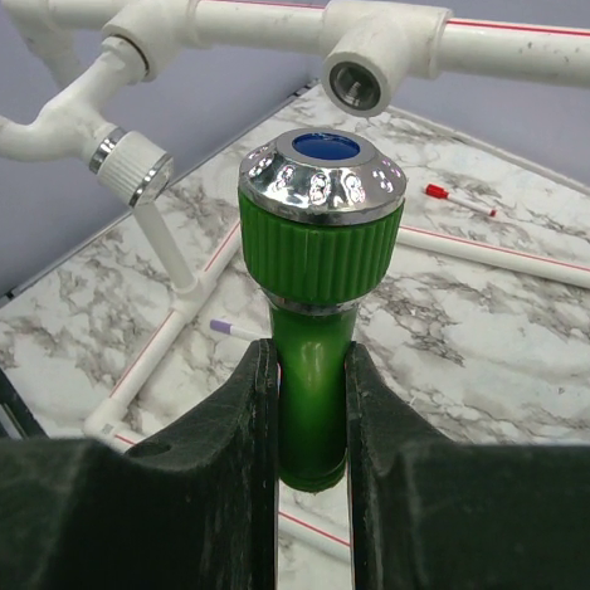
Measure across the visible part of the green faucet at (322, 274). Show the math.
Physical span ≈ 9.1 cm
Edge pixels: (322, 130), (322, 488)
Span in pixels = 488 − 130 = 358 px
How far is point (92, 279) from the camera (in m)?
0.709
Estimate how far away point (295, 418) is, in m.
0.127
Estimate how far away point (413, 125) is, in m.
0.827
